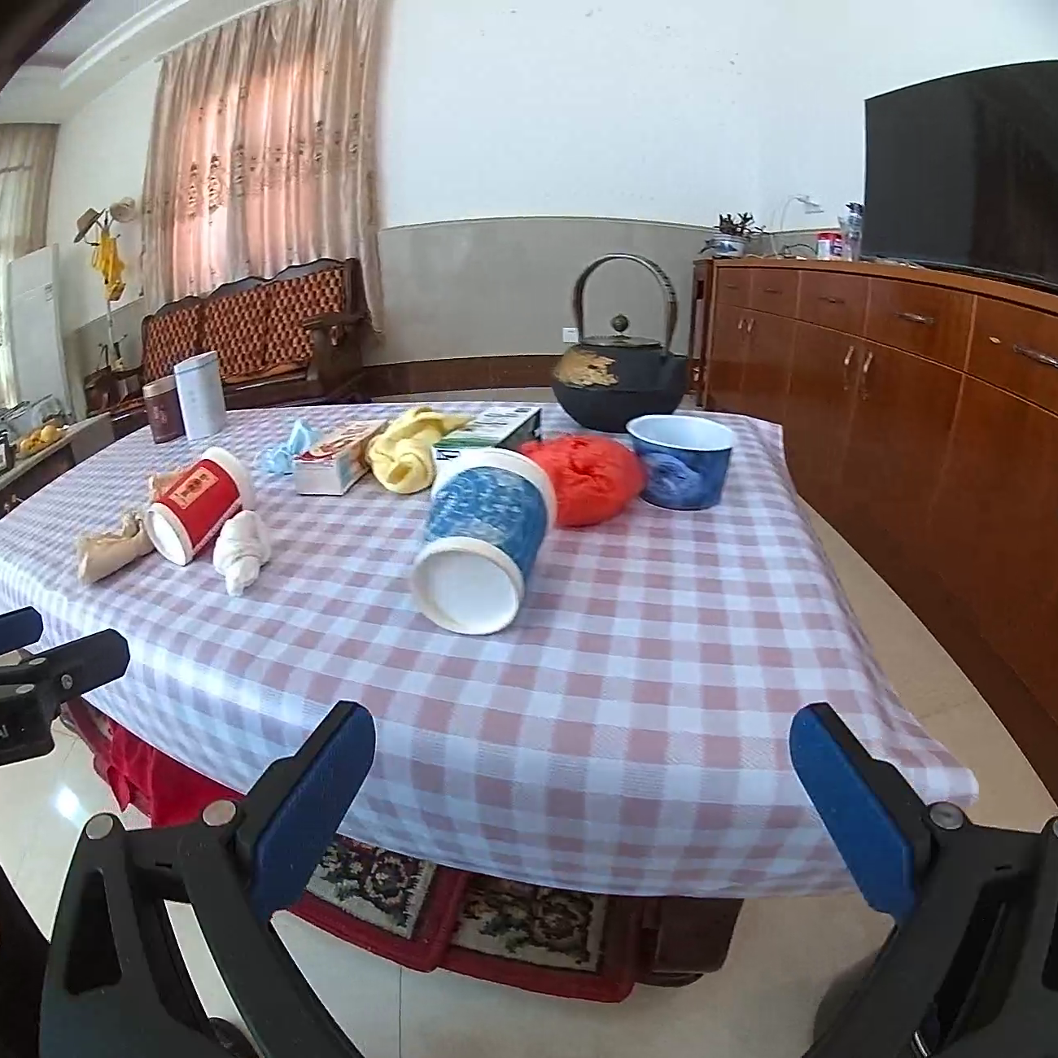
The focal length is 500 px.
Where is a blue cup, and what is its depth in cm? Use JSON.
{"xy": [491, 516], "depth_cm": 22.9}
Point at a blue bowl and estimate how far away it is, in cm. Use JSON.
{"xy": [681, 453], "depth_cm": 32.9}
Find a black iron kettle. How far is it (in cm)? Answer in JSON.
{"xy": [614, 380], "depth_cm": 46.2}
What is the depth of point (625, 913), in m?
0.404
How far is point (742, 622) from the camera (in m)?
0.245
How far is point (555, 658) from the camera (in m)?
0.224
